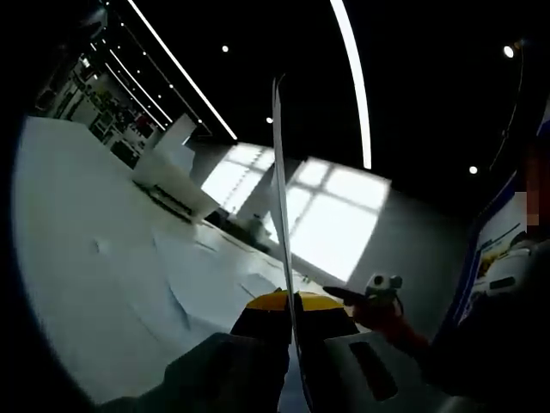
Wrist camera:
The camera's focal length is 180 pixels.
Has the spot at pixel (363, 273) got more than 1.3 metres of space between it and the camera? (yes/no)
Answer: Yes.
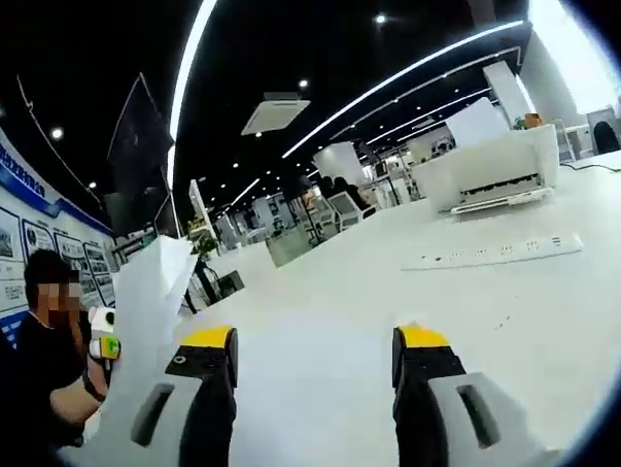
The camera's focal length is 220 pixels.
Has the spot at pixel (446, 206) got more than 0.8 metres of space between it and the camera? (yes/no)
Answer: No.
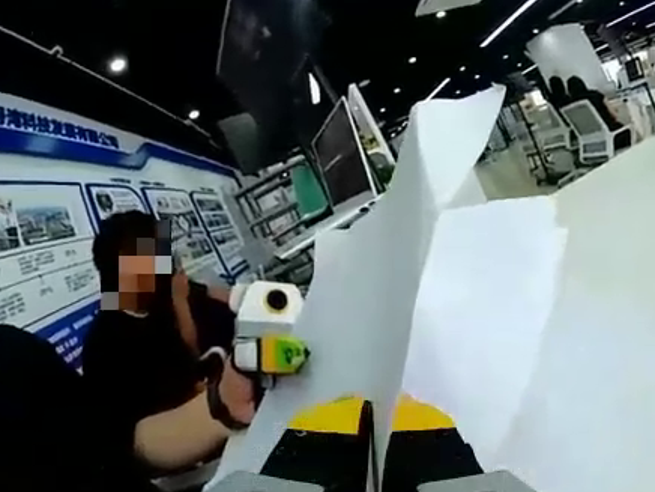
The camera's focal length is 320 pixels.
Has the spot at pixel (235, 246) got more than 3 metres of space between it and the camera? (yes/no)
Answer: Yes.
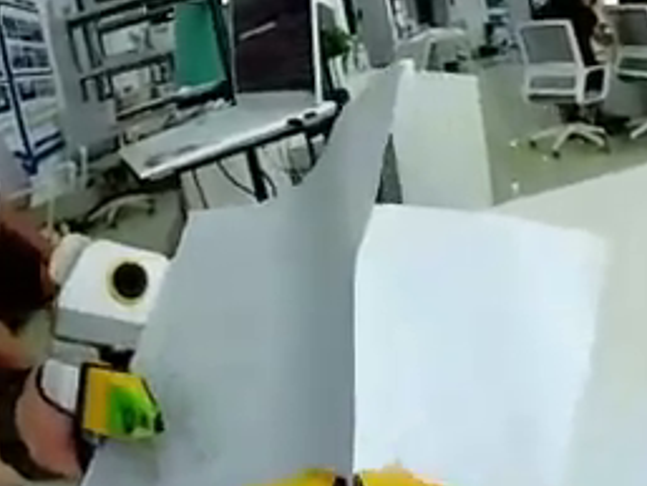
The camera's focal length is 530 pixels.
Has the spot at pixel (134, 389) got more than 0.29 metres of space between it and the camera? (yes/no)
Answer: No.
